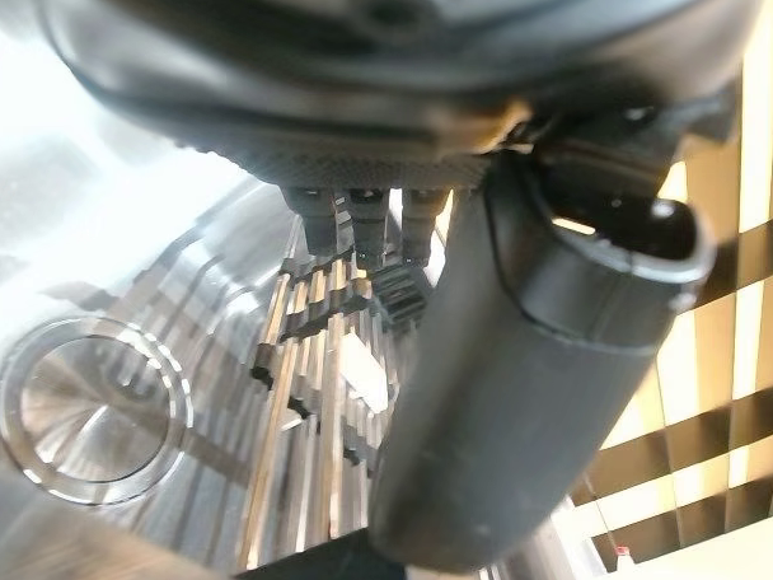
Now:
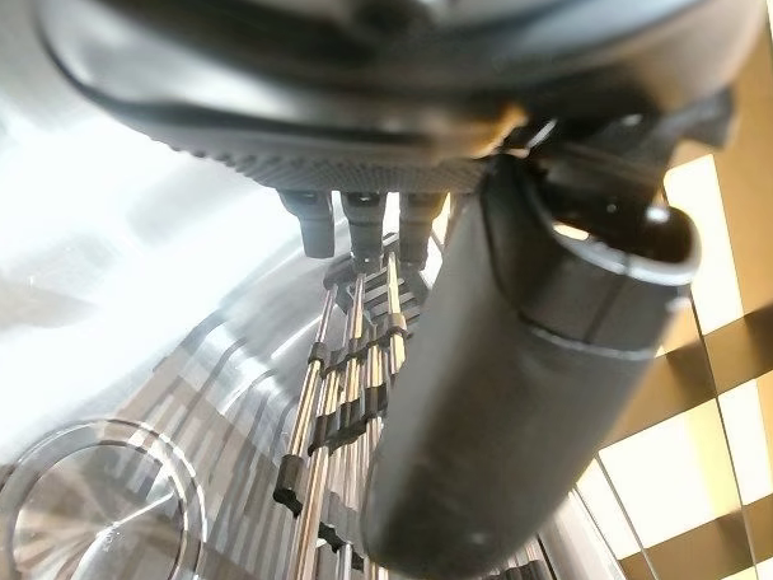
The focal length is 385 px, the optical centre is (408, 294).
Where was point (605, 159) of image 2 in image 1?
on the gripper
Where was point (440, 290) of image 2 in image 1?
on the gripper
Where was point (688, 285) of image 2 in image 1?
on the gripper
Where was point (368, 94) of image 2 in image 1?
on the gripper
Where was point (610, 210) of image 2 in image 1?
on the gripper
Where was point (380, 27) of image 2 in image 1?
on the gripper
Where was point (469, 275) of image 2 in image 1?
on the gripper
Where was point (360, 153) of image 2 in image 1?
on the gripper
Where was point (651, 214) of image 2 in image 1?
on the gripper
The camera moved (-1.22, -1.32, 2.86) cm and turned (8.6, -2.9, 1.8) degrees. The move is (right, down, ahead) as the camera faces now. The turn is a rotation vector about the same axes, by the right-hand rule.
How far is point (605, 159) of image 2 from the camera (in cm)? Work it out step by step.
Match in image 1: it moves with the camera, so can't triangulate
Depth ≈ 5.8 cm
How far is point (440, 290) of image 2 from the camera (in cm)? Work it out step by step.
Match in image 1: it moves with the camera, so can't triangulate
Depth ≈ 6.3 cm
